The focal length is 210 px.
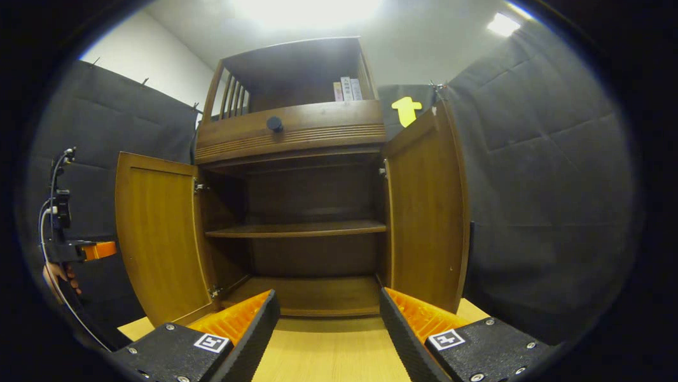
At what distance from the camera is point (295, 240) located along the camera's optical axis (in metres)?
0.86

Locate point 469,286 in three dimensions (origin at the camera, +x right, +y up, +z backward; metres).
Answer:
(0.694, -0.548, -0.792)

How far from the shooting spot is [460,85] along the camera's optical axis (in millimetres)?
927

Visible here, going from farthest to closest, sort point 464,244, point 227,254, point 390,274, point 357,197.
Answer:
point 357,197 → point 227,254 → point 390,274 → point 464,244

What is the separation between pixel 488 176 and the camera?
78.7cm

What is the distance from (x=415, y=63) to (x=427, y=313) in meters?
1.87

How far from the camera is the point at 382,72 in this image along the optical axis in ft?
4.48

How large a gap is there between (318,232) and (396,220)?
0.19 meters

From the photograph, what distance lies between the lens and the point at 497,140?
719mm

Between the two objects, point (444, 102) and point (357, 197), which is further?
point (357, 197)

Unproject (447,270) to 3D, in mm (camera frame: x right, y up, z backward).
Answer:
(162, -130, -249)

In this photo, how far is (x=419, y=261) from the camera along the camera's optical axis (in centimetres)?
34.9

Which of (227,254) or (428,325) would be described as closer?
(428,325)

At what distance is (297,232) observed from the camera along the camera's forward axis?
50.3 cm

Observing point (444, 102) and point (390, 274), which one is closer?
point (444, 102)

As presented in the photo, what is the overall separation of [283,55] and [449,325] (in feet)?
3.15

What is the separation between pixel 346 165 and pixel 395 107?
83.1cm

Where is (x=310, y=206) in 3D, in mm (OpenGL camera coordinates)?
(-119, -74, -850)

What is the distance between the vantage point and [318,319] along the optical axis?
58.8cm

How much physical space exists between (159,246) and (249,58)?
0.84 meters

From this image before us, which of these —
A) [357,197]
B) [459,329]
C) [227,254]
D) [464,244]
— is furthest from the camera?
[357,197]

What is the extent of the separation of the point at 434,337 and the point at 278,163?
599 mm

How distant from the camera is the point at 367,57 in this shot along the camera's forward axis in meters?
0.59
